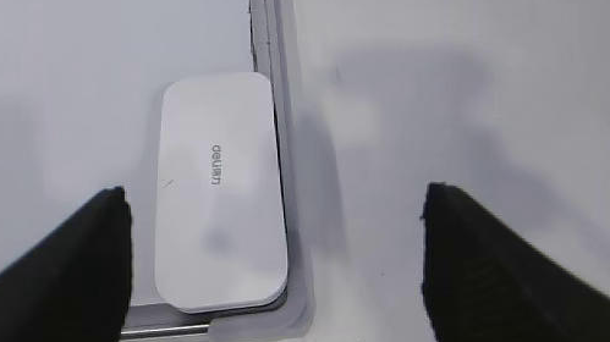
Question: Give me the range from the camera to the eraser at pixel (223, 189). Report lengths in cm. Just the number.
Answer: 29.1

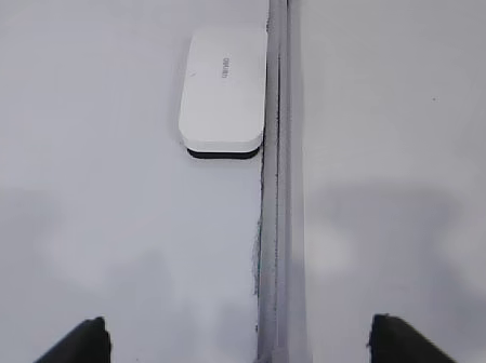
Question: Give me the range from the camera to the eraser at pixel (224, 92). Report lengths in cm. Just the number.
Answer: 41.1

